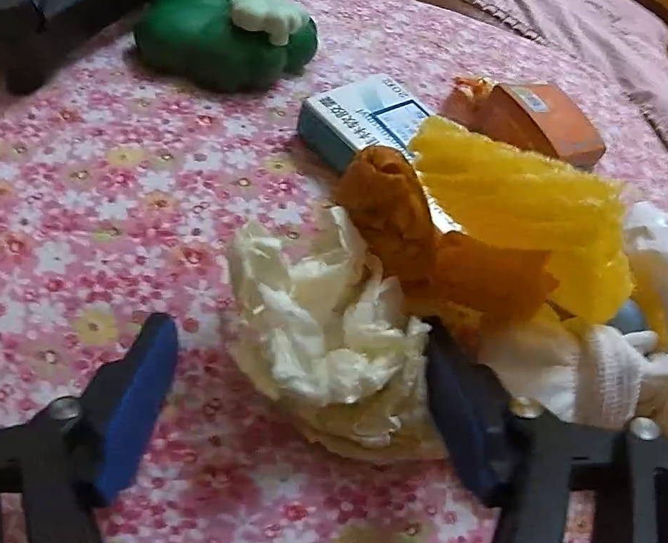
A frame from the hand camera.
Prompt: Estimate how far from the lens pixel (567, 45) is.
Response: 26.5 in

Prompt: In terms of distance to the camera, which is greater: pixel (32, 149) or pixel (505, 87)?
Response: Pixel (505, 87)

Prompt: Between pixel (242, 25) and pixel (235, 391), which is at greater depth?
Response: Pixel (242, 25)

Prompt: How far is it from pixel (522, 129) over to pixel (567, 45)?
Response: 29.0 in

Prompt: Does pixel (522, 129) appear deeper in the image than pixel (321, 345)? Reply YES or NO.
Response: YES

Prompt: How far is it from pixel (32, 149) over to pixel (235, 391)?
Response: 4.7 in

